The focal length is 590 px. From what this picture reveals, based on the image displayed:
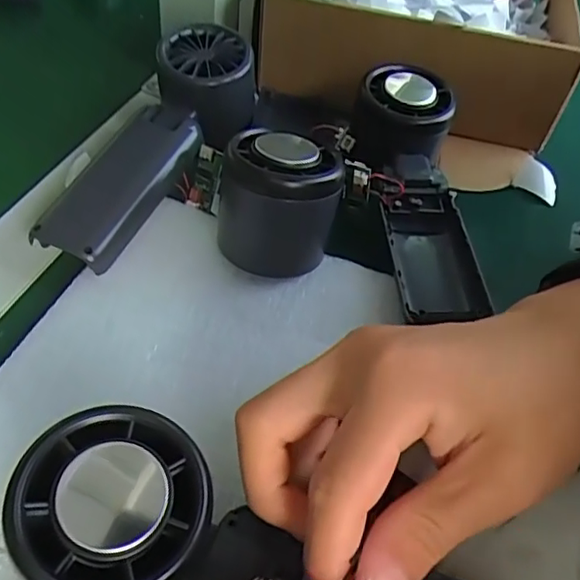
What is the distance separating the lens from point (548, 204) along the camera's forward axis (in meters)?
0.366

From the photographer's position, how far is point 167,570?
157mm

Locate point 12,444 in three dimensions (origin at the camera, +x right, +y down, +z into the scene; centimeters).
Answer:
(-10.4, 5.8, 22.1)

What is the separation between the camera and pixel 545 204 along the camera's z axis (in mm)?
365

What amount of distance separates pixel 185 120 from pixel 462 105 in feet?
0.578

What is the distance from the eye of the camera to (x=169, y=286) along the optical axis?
28.1 centimetres

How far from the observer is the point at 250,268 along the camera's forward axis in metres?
0.283

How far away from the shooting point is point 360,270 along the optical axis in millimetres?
298

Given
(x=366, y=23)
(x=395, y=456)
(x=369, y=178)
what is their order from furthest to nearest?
(x=366, y=23), (x=369, y=178), (x=395, y=456)

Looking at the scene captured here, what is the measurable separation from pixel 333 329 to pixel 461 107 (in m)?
0.190

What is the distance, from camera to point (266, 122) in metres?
0.393

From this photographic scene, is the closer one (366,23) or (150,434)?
(150,434)

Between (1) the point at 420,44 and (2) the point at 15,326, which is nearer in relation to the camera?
(2) the point at 15,326

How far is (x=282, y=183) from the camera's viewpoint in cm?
25.2

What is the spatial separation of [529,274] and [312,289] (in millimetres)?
139

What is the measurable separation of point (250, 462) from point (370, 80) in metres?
0.231

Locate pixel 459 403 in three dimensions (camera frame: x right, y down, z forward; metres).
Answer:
(0.048, 0.032, 0.167)

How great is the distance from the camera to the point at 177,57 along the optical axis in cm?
32.6

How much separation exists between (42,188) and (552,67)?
301mm

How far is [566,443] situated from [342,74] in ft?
0.956

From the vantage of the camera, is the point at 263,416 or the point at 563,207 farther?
the point at 563,207

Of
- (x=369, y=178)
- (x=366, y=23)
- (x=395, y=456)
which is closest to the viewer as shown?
(x=395, y=456)

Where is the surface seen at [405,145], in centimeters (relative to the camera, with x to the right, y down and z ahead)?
(6.4, -8.0, 32.6)
